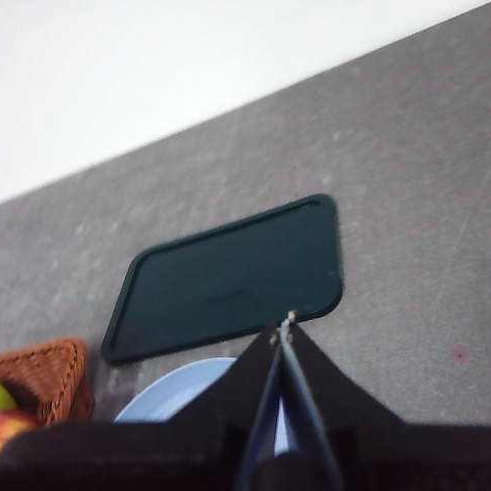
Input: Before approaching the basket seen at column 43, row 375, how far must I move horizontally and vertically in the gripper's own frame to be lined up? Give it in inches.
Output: Move the gripper 9.3 in to the left and 8.5 in down.
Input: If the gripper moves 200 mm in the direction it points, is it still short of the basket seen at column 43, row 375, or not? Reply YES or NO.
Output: YES
